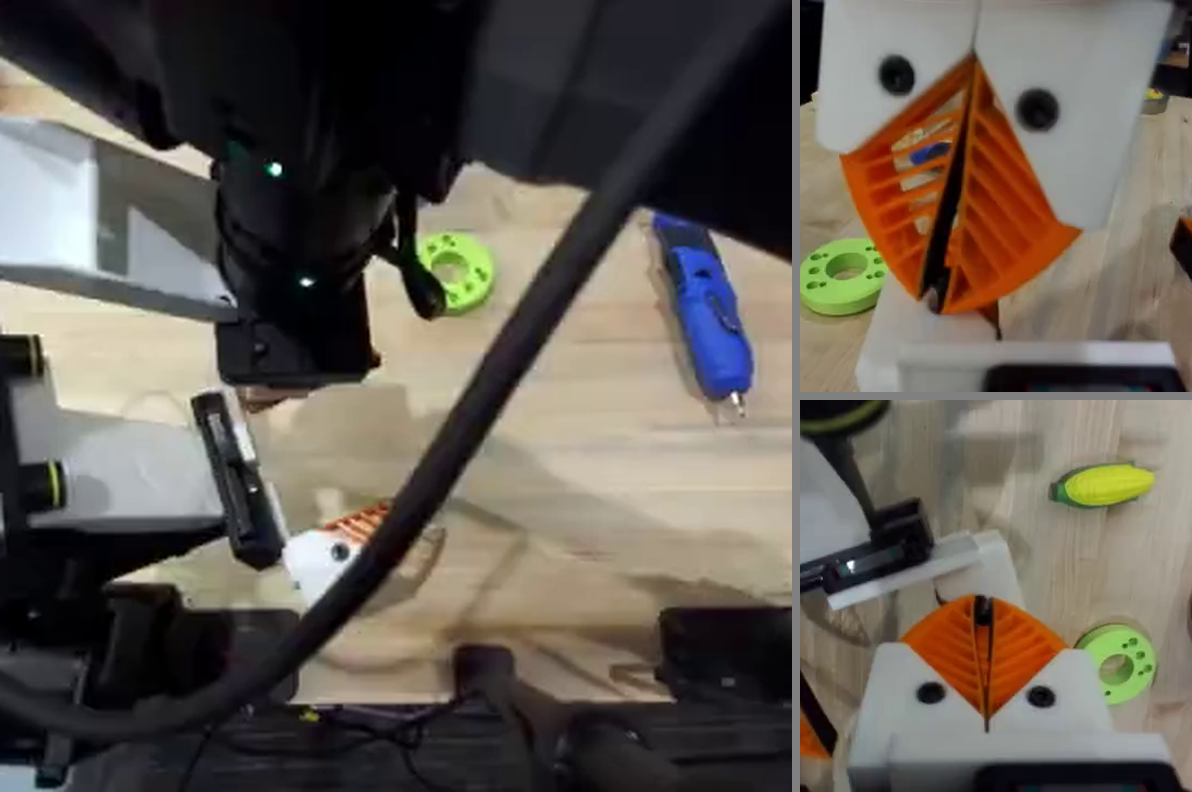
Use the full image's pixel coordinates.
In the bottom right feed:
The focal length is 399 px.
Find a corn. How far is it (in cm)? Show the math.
Location: (1103, 484)
Edges: (1099, 464), (1103, 507)
Size in pixels = √((1103 - 1099)² + (507 - 464)²) = 43 px
Physical size ≈ 3.6 cm
Depth = focal length · physical size / size in pixels = 399 · 3.6 / 43 = 33.4 cm
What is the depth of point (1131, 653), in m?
0.408
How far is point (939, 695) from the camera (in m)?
0.140
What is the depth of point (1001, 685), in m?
0.147
